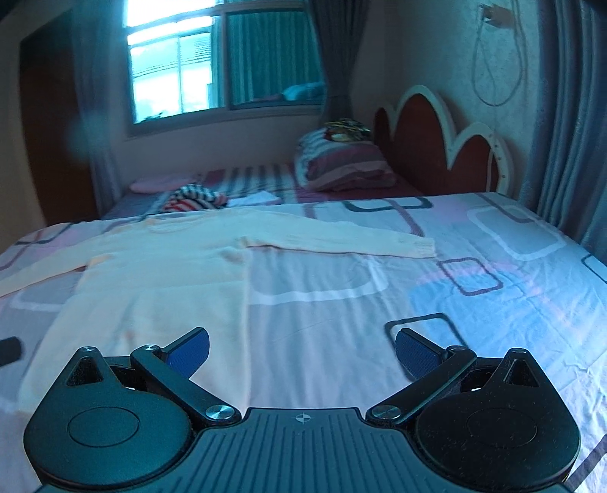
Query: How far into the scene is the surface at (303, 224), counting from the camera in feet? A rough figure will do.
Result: 2
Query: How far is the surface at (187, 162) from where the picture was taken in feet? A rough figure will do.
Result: 7
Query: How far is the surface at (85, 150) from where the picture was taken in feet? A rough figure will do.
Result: 6
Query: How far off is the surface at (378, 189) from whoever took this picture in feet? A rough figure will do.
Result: 5
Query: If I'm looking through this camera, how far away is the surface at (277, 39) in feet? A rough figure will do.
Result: 5
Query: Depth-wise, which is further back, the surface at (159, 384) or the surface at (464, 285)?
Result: surface at (464, 285)
